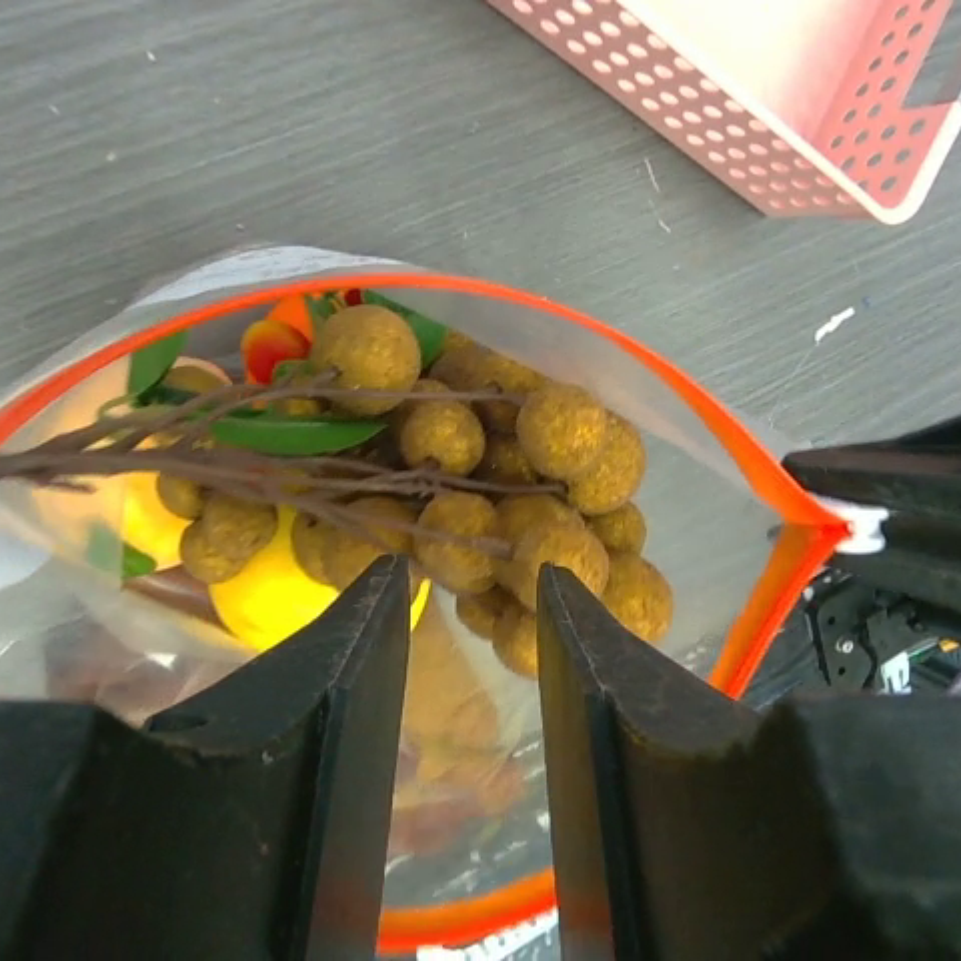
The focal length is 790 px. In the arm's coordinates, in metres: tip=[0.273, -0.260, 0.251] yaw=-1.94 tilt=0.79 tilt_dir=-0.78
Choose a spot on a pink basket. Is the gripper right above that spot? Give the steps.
Pink basket: pixel (781, 95)
Where the gripper would land: (410, 529)
Error right in the picture ≈ 0.259 m
Error up in the picture ≈ 0.175 m
Picture right, in the arm's axes = (cos(yaw), sin(yaw)) = (cos(-1.94), sin(-1.94)) = (-0.361, -0.933)
Picture up, in the arm's axes = (-sin(yaw), cos(yaw)) = (0.933, -0.361)
Move = error right · picture right + error up · picture up = 0.259 · (-0.361, -0.933) + 0.175 · (0.933, -0.361) = (0.070, -0.305) m
New position = tip + move = (0.273, -0.260) + (0.070, -0.305) = (0.343, -0.565) m
Length of the move = √(0.070² + (-0.305)²) = 0.313 m
Lined up (within 0.02 m)? 0.313 ≥ 0.02, so no
